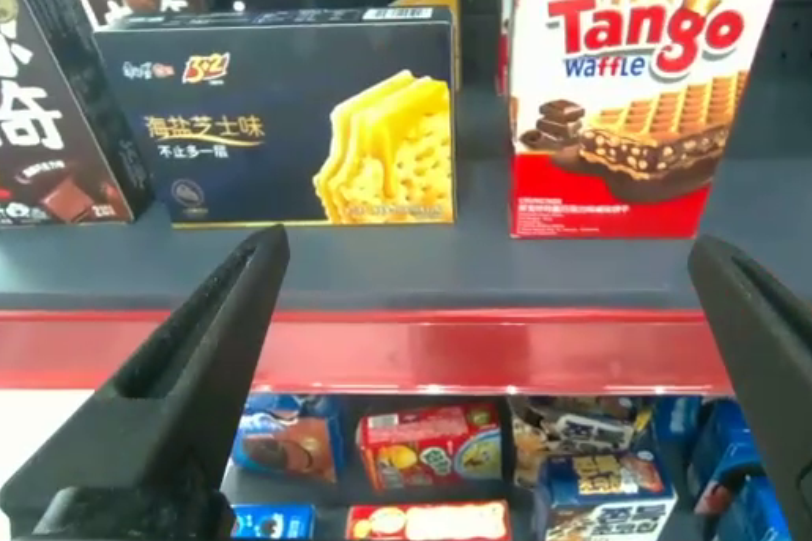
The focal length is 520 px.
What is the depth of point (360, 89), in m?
0.241
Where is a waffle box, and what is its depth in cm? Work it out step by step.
Position in the image: (628, 73)
Edge pixels: (511, 112), (735, 112)
Size in the image = 735 - 511 = 224 px
Actual size ≈ 9.9 cm
Depth = focal length × actual size / size in the image = 520 × 9.9 / 224 = 23.0 cm
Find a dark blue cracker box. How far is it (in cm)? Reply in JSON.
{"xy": [603, 491], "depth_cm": 42.2}
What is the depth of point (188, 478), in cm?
7.6
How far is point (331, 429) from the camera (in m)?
0.541
